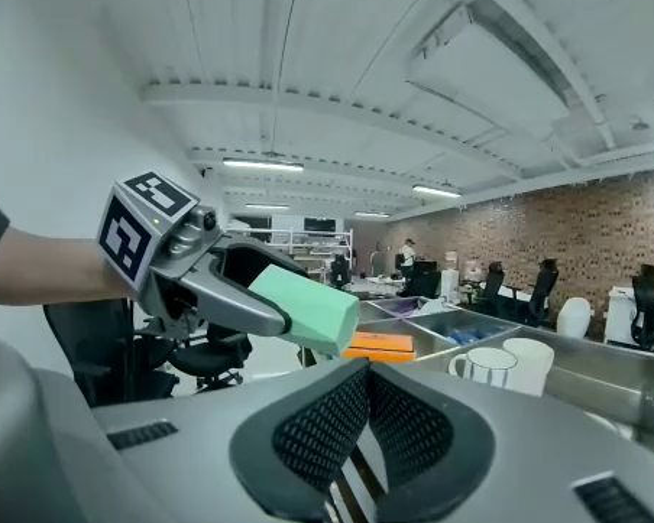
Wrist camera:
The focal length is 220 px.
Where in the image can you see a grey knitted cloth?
I can't spot any grey knitted cloth.
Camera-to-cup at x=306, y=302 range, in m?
0.18m.
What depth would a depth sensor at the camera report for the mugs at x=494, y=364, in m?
About 0.23m.
